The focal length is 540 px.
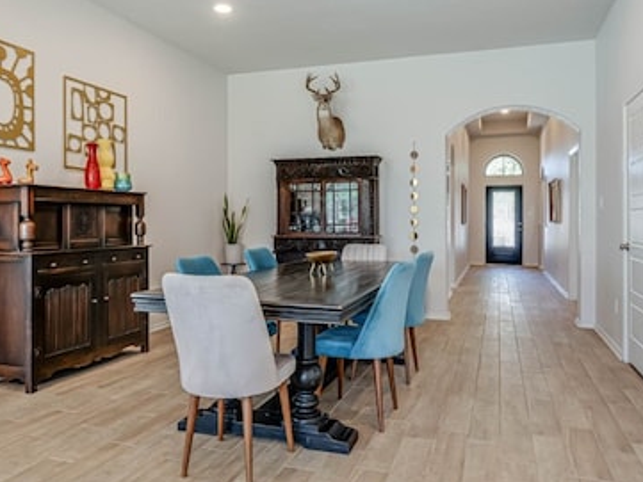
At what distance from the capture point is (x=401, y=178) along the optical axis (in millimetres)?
6026

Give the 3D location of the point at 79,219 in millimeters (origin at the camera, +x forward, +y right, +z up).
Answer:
(3988, -1772, 159)

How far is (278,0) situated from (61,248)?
260 cm

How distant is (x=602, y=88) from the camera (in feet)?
16.3

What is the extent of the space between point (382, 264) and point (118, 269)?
81.5 inches

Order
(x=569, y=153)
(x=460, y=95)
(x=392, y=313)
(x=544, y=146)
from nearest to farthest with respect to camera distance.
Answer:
(x=392, y=313) < (x=460, y=95) < (x=569, y=153) < (x=544, y=146)

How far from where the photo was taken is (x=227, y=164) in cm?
665

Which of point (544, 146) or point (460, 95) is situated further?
point (544, 146)

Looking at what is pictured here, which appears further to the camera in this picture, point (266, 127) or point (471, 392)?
point (266, 127)

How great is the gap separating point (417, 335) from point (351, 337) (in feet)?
7.53

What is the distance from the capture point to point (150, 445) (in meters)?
2.69

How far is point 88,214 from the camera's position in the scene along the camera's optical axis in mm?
4088

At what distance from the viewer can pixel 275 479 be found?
91.7 inches

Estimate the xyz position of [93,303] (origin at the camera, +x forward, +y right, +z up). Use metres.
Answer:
(4.00, -1.67, -0.45)

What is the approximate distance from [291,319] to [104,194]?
2364 millimetres

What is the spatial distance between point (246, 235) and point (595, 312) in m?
3.94

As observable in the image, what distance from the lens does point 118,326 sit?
4.23 metres

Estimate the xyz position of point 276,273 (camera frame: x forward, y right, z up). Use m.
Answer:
(3.75, -0.31, -0.22)

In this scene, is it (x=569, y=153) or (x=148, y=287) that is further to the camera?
(x=569, y=153)

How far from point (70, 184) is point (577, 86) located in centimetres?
490

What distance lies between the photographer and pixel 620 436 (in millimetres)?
2704

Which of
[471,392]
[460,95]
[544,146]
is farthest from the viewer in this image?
[544,146]

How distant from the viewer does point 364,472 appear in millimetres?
2388
